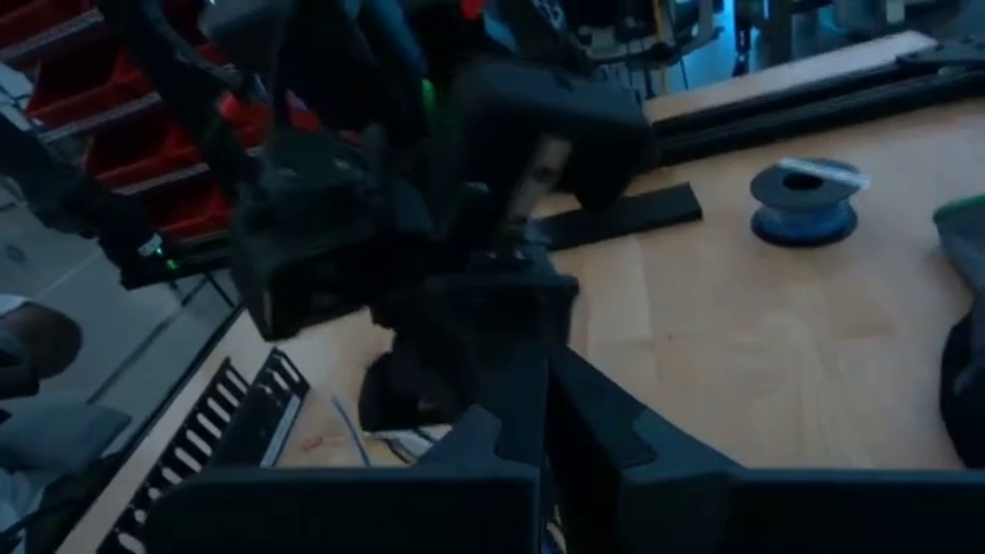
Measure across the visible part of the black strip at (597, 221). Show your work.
True size ≈ 13.5 cm
Opposite edges: (543, 234), (696, 200)
Size in pixels = √((696 - 543)² + (234 - 200)²) = 157 px
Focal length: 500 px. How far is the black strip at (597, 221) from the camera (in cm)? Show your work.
Distance from the camera = focal length × true size / size in pixels = 500 × 13.5 / 157 = 43.0 cm
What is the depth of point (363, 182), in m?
0.178
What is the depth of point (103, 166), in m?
2.187
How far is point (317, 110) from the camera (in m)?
0.194
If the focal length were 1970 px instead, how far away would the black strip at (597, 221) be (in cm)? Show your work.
Distance from the camera = focal length × true size / size in pixels = 1970 × 13.5 / 157 = 169.4 cm
